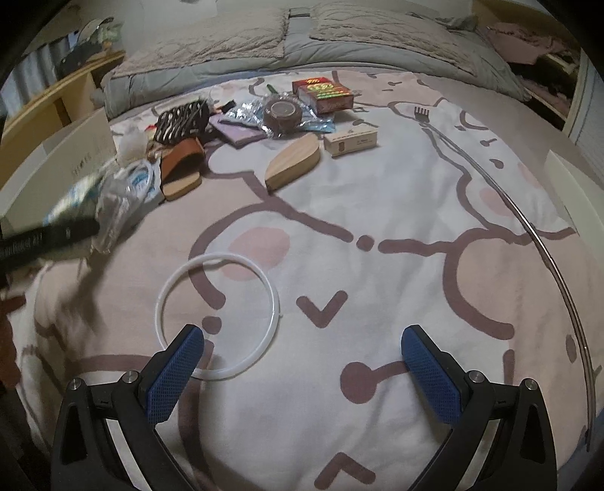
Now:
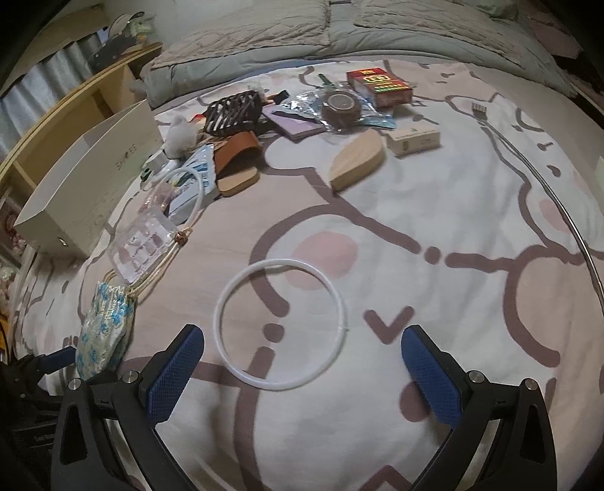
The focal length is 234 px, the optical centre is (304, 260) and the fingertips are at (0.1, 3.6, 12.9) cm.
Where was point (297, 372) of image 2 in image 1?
[234, 360]
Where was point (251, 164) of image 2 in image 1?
[194, 170]
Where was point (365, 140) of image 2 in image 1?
[302, 143]
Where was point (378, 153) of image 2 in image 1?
[313, 154]
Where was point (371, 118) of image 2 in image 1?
[311, 123]
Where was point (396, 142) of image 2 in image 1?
[332, 143]
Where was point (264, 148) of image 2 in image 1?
[208, 155]
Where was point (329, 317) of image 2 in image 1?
[263, 306]
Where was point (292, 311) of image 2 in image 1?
[227, 302]
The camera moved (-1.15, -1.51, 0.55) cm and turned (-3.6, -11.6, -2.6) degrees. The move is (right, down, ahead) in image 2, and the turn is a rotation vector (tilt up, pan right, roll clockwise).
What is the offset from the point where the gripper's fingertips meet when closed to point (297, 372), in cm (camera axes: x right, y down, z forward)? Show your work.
In image 1: (234, 360)
Lens distortion: noticeable, but triangulation still works here
Without the rotation = (234, 360) rotated by (3.6, 11.6, 2.6) degrees = (281, 337)
Shift in y = 337 − 372 = -35 px
Pixels from centre = 337 − 260 = 77 px
Depth = (focal length × move down − pixels from centre × move ahead) ÷ shift = (234 × (-1.51) − 77 × 0.55) ÷ (-35) = (-353.34 − 42.35) ÷ (-35) = -395.69 ÷ (-35) = 11.3 cm
Right of the camera ≈ -0.3 cm
Down from the camera ≈ 5.9 cm
From the fingertips = (right, down, depth) − fingertips = (-0.3, 5.9, 11.3) − (0.1, 3.6, 12.9) = (-0.4, 2.3, -1.6) cm
Would closing now pinch that exact spot? maybe
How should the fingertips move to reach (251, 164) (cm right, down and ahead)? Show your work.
In image 1: (194, 170)
Lens distortion: too large to triangulate
Estimated depth ≈ 21.4 cm
Right of the camera ≈ -5.2 cm
Down from the camera ≈ -9.4 cm
From the fingertips = (right, down, depth) − fingertips = (-5.2, -9.4, 21.4) − (0.1, 3.6, 12.9) = (-5.3, -13.0, 8.5) cm
Would closing now pinch that exact spot? no
